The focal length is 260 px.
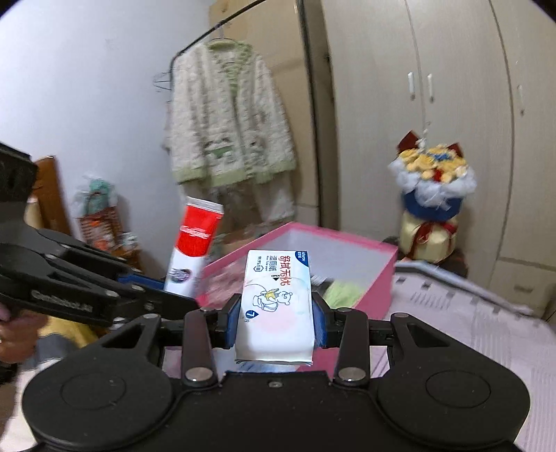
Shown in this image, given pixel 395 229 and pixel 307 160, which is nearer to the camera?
pixel 395 229

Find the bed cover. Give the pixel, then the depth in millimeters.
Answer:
(452, 320), 336 millimeters

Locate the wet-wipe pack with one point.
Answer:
(278,303)

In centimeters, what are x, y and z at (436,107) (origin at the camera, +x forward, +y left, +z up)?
(68.9, -57.0, 46.9)

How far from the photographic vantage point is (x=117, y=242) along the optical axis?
111.7 cm

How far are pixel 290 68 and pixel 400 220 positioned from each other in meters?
0.871

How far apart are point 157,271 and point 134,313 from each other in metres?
1.609

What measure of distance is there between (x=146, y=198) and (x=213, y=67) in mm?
882

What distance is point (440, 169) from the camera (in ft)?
1.911

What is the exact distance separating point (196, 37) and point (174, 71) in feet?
2.621

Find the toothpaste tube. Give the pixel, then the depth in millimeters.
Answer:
[195,250], 176 millimeters

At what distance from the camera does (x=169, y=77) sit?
3.668 feet

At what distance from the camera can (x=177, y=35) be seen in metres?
1.187

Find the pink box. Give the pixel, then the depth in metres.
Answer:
(379,275), 0.291 metres

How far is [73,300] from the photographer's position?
0.097m

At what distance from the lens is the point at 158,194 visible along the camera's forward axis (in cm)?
146.9

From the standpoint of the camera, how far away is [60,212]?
104.1 centimetres

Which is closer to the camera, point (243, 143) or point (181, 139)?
point (181, 139)

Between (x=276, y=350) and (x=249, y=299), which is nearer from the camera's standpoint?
(x=276, y=350)

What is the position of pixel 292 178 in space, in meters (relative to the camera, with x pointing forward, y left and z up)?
(1.318, -0.091, 0.328)

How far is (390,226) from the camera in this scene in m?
0.982
